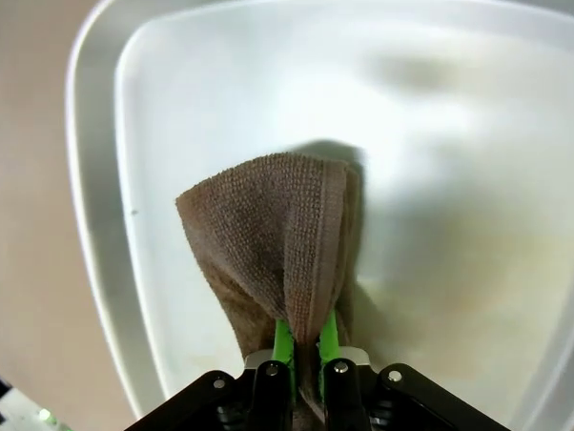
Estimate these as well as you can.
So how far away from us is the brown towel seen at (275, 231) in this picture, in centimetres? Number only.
12.8
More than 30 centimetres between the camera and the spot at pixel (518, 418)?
nope
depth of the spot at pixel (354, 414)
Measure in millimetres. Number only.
78
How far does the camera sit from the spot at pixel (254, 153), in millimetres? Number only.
156
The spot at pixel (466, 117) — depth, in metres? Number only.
0.119
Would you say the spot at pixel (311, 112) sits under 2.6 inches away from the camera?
nope
